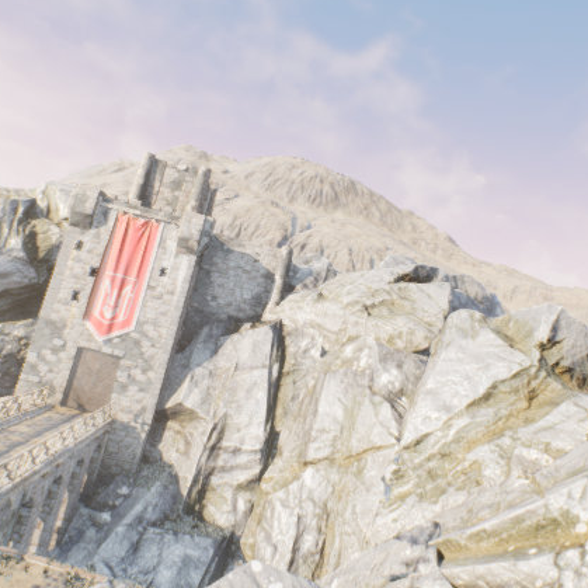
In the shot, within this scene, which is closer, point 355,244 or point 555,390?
point 555,390

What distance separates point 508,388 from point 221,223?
57.4 m

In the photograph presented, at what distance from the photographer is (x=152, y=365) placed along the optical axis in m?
31.3

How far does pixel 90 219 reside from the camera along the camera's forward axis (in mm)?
31195

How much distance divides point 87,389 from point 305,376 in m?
14.6

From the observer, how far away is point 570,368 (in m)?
21.9

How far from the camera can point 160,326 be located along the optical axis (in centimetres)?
3150

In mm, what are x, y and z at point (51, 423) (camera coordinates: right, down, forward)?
(-13887, 7310, 26695)

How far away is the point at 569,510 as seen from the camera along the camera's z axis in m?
13.3

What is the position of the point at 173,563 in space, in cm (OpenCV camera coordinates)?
(-629, 1403, 2479)

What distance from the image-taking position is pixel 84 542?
26321mm

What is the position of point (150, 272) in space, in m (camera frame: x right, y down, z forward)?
(-9.99, -1.55, 31.66)

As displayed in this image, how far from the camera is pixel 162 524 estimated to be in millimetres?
26928

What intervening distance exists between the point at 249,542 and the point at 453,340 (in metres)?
15.6

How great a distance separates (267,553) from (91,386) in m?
16.2

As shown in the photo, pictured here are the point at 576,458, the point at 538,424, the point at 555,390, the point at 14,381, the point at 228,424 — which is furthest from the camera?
the point at 14,381

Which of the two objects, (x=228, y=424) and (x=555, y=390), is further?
(x=228, y=424)

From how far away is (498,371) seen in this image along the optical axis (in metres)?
21.9

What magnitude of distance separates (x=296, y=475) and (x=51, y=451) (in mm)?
12144

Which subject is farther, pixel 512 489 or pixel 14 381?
pixel 14 381

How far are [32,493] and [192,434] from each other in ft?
35.2

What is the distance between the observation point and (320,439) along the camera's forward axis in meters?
24.9

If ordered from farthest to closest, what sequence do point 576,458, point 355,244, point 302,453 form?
point 355,244, point 302,453, point 576,458
